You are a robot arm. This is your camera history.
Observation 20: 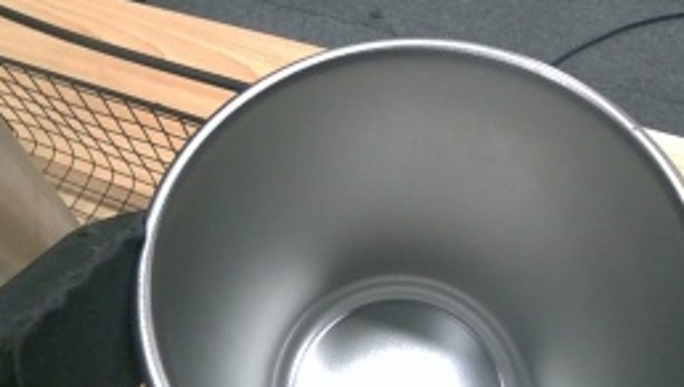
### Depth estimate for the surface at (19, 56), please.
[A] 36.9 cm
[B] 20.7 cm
A

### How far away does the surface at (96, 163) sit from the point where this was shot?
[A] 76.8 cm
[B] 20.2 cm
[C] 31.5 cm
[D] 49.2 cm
C

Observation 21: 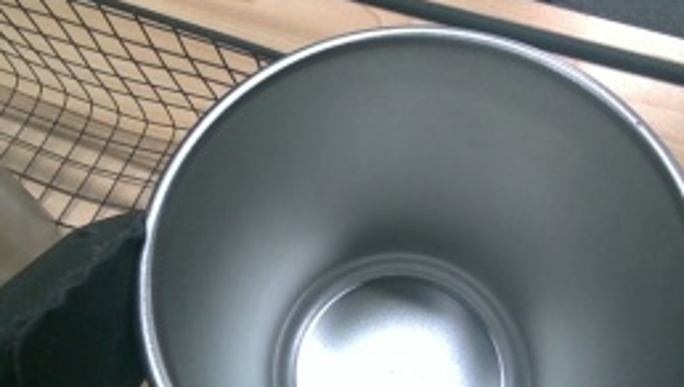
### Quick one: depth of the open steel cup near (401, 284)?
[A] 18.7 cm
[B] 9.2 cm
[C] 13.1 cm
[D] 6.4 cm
C

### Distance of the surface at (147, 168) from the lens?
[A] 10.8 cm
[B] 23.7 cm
B

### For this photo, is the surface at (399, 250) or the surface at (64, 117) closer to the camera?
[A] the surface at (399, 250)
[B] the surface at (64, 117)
A

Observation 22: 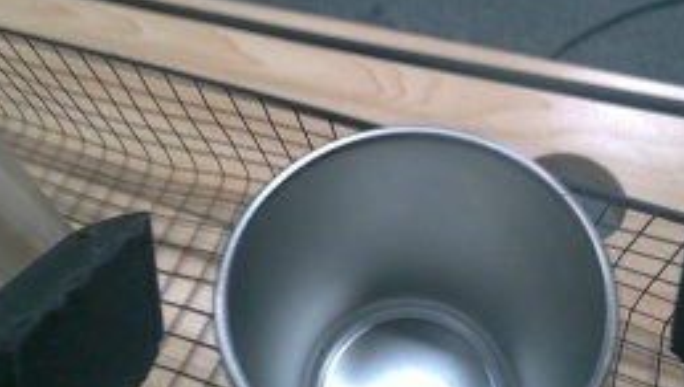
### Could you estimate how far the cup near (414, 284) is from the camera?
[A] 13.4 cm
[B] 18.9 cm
A

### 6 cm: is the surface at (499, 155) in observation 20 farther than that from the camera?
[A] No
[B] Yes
B

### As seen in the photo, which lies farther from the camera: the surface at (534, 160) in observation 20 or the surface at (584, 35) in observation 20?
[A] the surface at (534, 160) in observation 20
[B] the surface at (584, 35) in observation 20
B

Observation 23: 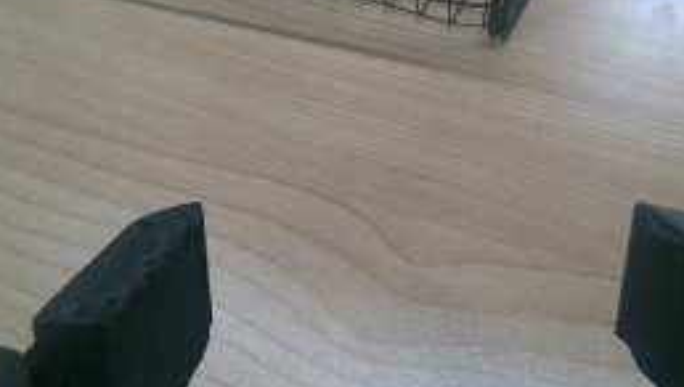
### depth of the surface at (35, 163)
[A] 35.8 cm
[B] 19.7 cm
B

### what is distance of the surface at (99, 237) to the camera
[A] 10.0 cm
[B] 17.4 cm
B

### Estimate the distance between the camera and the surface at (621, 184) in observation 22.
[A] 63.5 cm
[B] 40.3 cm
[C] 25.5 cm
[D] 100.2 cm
C

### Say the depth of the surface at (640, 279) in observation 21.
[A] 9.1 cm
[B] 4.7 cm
A

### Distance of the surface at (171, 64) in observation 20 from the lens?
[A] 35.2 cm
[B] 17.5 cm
A

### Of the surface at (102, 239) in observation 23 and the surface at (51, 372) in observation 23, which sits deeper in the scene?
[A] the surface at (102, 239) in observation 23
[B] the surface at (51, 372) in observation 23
A

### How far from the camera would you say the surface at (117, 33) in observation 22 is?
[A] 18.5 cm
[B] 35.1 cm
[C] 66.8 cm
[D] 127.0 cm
B

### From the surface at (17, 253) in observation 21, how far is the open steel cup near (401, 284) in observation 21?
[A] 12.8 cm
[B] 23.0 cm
A

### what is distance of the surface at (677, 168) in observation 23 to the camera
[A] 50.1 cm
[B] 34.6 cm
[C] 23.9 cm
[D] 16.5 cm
D

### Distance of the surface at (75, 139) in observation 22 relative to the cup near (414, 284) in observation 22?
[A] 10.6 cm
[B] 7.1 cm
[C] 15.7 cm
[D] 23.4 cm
D

